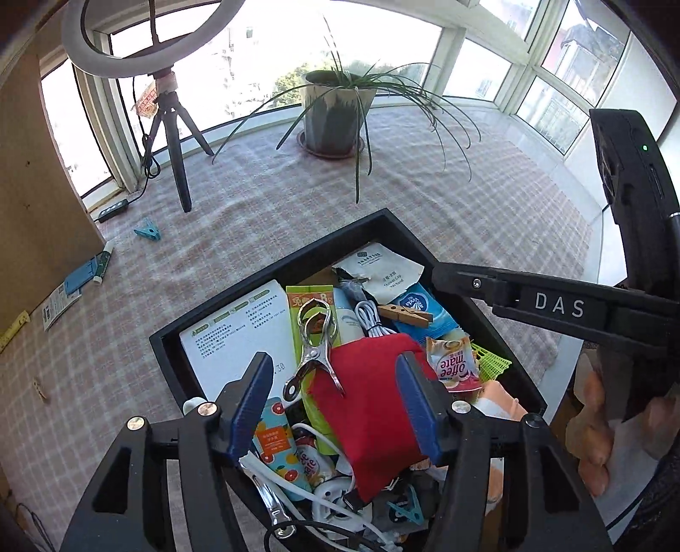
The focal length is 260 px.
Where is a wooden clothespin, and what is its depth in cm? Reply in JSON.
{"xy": [406, 315], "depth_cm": 26.3}
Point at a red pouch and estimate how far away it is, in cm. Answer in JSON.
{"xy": [370, 408], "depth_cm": 18.2}
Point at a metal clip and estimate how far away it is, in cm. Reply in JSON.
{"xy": [315, 344], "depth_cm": 22.7}
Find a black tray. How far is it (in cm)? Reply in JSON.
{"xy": [272, 272], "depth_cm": 26.7}
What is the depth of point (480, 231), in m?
0.412
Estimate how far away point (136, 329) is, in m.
0.254
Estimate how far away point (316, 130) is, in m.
0.420
